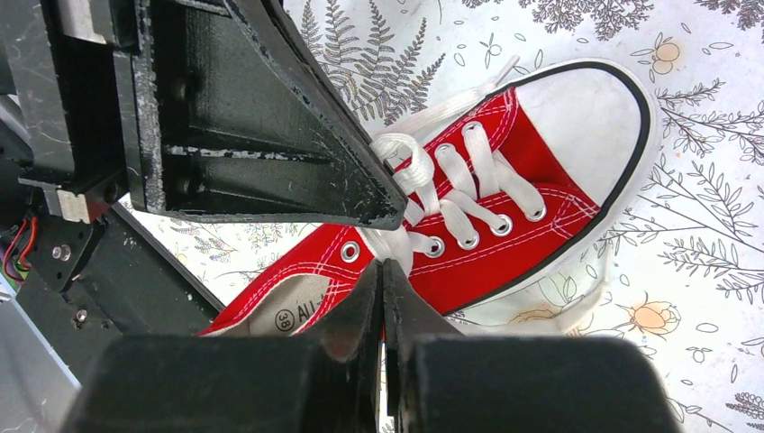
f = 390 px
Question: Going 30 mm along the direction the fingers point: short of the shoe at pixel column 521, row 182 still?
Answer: Yep.

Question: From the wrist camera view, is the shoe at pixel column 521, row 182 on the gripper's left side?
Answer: Nope.

